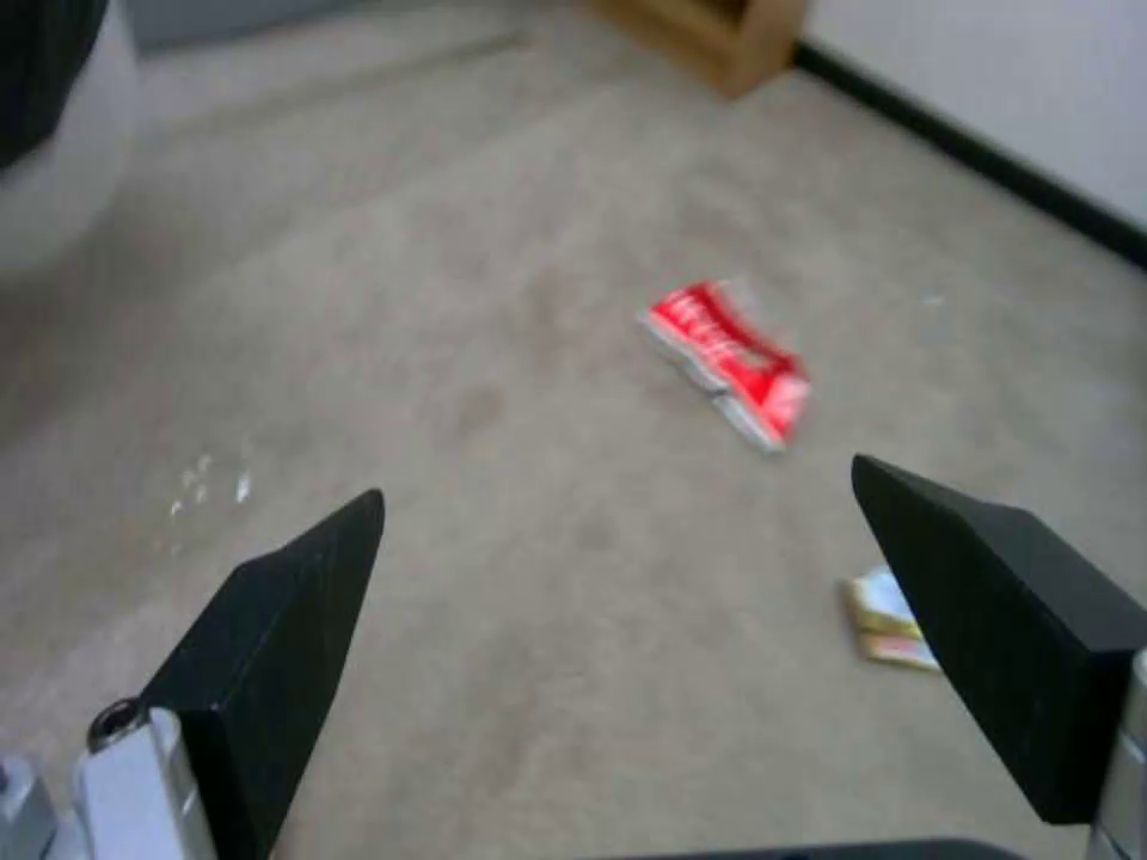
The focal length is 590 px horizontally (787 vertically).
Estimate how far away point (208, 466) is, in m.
0.394
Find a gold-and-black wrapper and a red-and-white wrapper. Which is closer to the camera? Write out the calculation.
Gold-and-black wrapper: pixel (890, 615), depth ≈ 45.3 cm
Red-and-white wrapper: pixel (729, 357), depth ≈ 57.0 cm
Compare the depths: 45.3 < 57.0
Answer: gold-and-black wrapper
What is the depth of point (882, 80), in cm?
115.0
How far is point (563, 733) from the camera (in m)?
0.351
